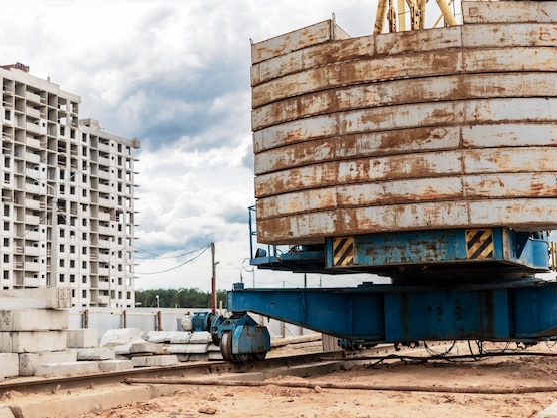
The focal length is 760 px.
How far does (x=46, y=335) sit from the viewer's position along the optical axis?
15.8 m

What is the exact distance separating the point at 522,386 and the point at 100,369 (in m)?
7.45

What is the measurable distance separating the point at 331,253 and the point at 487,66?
3774 mm

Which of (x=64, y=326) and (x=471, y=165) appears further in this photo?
(x=64, y=326)

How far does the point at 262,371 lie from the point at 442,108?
5383mm

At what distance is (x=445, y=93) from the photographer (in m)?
11.3

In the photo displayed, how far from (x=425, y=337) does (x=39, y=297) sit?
26.4 ft

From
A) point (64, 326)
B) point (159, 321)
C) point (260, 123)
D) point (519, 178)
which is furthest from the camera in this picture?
point (159, 321)

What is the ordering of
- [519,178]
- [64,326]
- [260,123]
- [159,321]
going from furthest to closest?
1. [159,321]
2. [64,326]
3. [260,123]
4. [519,178]

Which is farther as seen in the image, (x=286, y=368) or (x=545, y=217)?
(x=286, y=368)

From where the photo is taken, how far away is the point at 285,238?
41.6 ft

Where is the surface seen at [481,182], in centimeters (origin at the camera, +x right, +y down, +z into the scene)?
(297, -38, 1106)

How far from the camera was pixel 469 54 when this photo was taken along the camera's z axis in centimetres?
1139

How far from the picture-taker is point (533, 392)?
921cm

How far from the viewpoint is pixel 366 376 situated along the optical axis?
12442 millimetres

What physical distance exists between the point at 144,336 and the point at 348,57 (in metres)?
14.8

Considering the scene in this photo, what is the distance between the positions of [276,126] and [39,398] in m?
5.81

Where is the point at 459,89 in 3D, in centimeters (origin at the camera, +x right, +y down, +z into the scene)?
(271, -178, 1131)

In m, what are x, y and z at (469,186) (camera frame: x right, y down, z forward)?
(2.80, -0.32, 11.09)

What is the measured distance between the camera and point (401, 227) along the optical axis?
1136 centimetres

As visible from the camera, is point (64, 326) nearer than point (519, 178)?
No

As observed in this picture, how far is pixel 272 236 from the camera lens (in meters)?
13.0

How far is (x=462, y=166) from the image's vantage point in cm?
1112
